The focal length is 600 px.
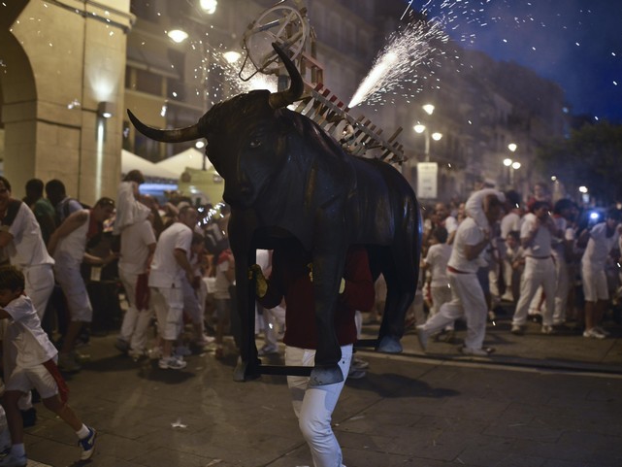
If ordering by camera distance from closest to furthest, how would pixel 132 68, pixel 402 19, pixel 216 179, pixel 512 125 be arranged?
pixel 402 19 → pixel 216 179 → pixel 132 68 → pixel 512 125

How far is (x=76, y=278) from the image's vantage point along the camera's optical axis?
724 cm

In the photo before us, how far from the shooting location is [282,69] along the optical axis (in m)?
3.28

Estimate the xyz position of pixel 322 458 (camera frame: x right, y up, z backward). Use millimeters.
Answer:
(61, -1177, -3146)

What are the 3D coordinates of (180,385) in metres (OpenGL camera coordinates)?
(-1.45, -1.68, -6.65)

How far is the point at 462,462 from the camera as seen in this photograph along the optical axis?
14.6 ft

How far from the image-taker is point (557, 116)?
43702 mm

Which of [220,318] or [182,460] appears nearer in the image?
[182,460]

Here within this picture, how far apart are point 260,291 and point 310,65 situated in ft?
4.28

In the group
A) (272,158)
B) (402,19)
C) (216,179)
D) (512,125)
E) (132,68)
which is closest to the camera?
(272,158)

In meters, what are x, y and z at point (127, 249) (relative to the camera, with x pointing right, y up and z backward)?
(-2.37, -0.20, -7.79)

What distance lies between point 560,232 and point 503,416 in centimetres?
596

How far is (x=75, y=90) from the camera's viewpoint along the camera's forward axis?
11.8 m

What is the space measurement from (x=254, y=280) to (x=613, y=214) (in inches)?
315

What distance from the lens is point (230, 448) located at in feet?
15.7

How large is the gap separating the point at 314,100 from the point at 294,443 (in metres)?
2.92

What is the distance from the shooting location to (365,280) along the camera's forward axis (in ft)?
10.6

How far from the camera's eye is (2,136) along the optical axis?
52.7 feet

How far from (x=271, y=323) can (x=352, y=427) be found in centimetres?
309

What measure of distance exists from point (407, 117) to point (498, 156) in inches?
956

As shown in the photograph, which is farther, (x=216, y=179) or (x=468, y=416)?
(x=216, y=179)

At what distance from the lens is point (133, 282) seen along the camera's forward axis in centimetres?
777

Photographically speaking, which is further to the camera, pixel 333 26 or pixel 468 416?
pixel 333 26
